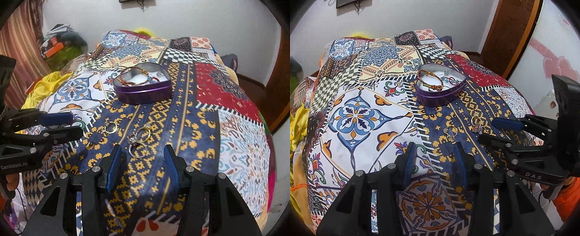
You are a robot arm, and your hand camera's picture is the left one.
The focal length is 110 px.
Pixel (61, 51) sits 102.4cm from the camera.
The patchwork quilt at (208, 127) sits 12.5cm from the camera.
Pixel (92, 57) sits 45.4cm from the camera.
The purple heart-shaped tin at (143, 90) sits 16.1cm from the camera.
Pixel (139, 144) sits 13.6cm from the camera.
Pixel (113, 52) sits 32.4cm from the camera.
